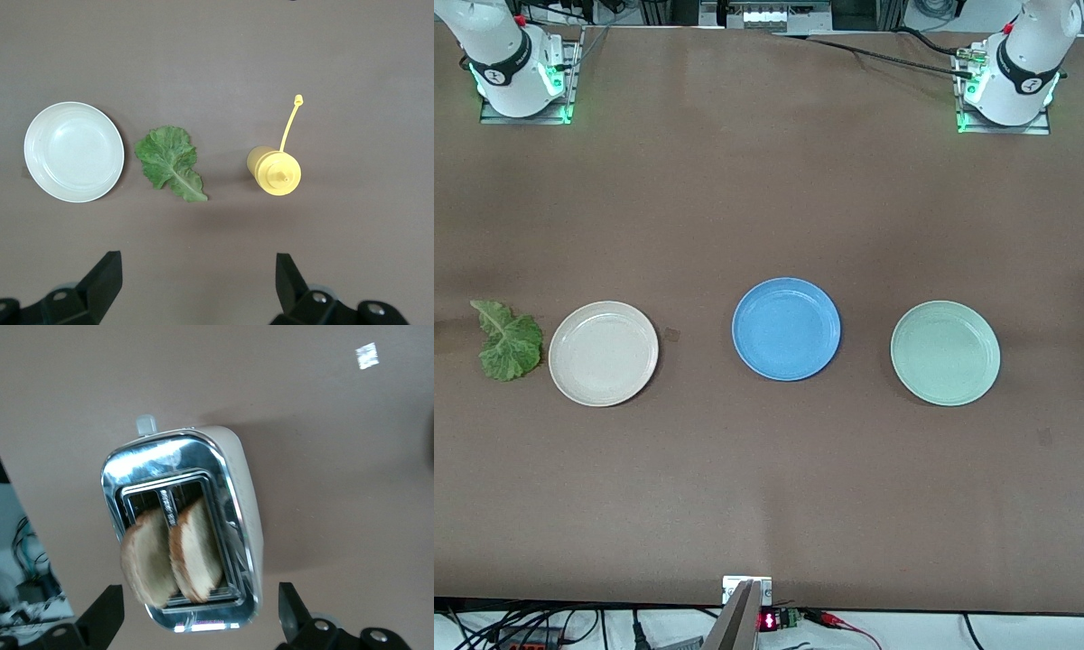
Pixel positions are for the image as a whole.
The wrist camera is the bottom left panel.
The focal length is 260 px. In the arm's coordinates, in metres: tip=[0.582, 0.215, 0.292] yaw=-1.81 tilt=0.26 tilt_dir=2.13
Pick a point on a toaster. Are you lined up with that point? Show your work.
Toaster: at (237, 495)
Spot straight below the gripper: (229, 518)
Error right in the image ≈ 0.007 m
Error up in the image ≈ 0.024 m
Image right, in the arm's axes = (cos(yaw), sin(yaw)) = (cos(-1.81), sin(-1.81)) = (-0.237, -0.972)
Image up, in the arm's axes = (-sin(yaw), cos(yaw)) = (0.972, -0.237)
Move = error right × image right + error up × image up = 0.007 × (-0.237, -0.972) + 0.024 × (0.972, -0.237) = (0.022, -0.012) m
Goal = tip + move = (0.582, 0.215) + (0.022, -0.012) = (0.604, 0.203) m
Length of the move = √(0.022² + (-0.012)²) = 0.025 m
Lined up (within 0.02 m)? 0.025 ≥ 0.02, so no
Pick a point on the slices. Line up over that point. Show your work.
Slices: at (173, 558)
Spot straight below the gripper: (229, 518)
Error right in the image ≈ -0.050 m
Error up in the image ≈ -0.028 m
Image right, in the arm's axes = (cos(yaw), sin(yaw)) = (cos(-1.81), sin(-1.81)) = (-0.237, -0.972)
Image up, in the arm's axes = (-sin(yaw), cos(yaw)) = (0.972, -0.237)
Move = error right × image right + error up × image up = -0.050 × (-0.237, -0.972) + (-0.028) × (0.972, -0.237) = (-0.015, 0.055) m
Goal = tip + move = (0.582, 0.215) + (-0.015, 0.055) = (0.567, 0.270) m
Length of the move = √((-0.015)² + 0.055²) = 0.057 m
Already lined up (within 0.02 m)? 0.057 ≥ 0.02, so no
